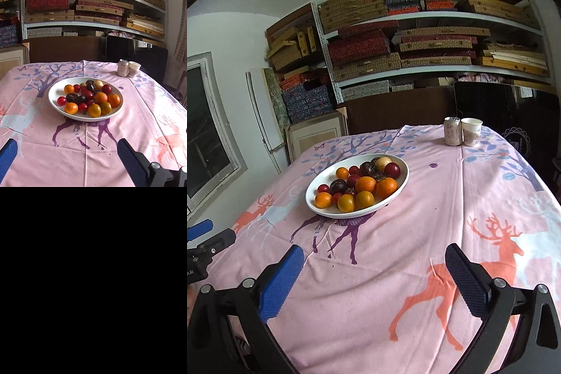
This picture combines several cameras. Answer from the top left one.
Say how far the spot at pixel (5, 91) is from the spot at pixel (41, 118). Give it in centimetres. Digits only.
23.8
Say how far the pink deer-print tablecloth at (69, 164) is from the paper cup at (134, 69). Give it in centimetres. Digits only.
60.5
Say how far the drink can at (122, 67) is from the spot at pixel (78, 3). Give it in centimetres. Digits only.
99.8
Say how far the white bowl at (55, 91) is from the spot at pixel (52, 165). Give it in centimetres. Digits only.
26.9
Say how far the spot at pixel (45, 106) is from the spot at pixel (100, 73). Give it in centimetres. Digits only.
39.8
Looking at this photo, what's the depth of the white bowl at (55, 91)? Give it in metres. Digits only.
0.422
